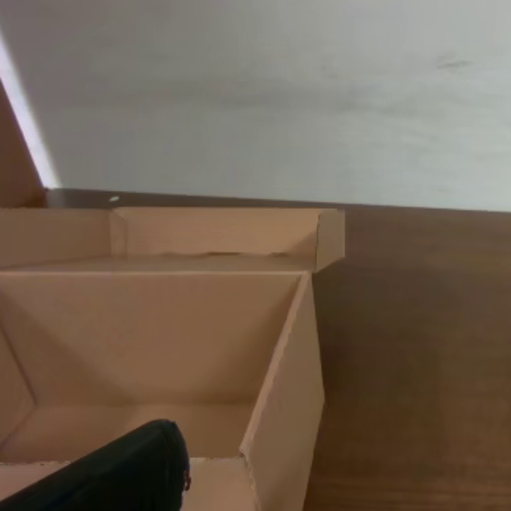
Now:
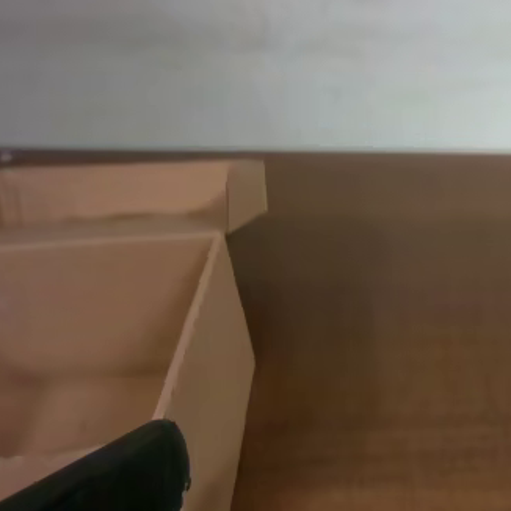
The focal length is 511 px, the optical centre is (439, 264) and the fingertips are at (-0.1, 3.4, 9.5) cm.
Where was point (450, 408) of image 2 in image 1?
out of view
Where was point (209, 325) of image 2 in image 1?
[295, 355]
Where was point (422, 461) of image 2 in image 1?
out of view
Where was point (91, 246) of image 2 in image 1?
[193, 275]
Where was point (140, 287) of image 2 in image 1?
[230, 317]
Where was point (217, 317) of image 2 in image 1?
[298, 352]
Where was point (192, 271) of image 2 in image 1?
[279, 306]
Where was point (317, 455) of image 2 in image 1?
[382, 498]
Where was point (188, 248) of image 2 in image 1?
[278, 284]
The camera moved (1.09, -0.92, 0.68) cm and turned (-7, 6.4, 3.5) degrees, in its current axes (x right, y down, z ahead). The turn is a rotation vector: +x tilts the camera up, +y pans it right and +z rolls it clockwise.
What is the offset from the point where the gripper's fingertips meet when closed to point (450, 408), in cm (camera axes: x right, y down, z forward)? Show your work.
In image 1: out of view, so can't triangulate
Depth: about 31.1 cm
Right of the camera = (x - centre x) * depth / focal length = (450 - 439) * 31.1 / 511 = 0.7 cm
Down from the camera = (y - centre y) * depth / focal length = (408 - 264) * 31.1 / 511 = 8.8 cm
Offset = (right, down, depth) - fingertips = (0.7, 8.8, 31.1) - (-0.1, 3.4, 9.5) = (0.8, 5.4, 21.6) cm
Between the fingers? no
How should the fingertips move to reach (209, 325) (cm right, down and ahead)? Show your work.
In image 1: (295, 355)
Lens distortion: small
Without the rotation = (295, 355) rotated by (7, -6.4, -3.5) degrees = (238, 304)
Shift in x = 238 - 209 = 29 px
Pixels from centre = 238 - 439 = -201 px
Depth = (focal length * move right - pixels from centre * move ahead) / shift = (511 * 1.09 - (-201) * 0.68) / 29 = (556.99 - (-136.68)) / 29 = 693.67 / 29 = 23.9 cm
Right of the camera: about -10.9 cm
Down from the camera: about 2.9 cm
Offset = (right, down, depth) - fingertips = (-10.9, 2.9, 23.9) - (-0.1, 3.4, 9.5) = (-10.8, -0.5, 14.4) cm
Between the fingers? no
